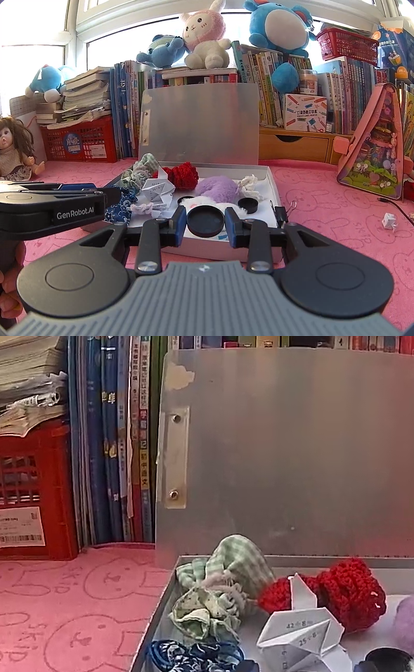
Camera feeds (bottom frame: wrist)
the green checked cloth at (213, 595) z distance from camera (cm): 29.8
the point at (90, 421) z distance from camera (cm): 46.0
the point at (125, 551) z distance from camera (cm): 47.9
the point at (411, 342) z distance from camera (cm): 41.9
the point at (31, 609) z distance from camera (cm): 37.9
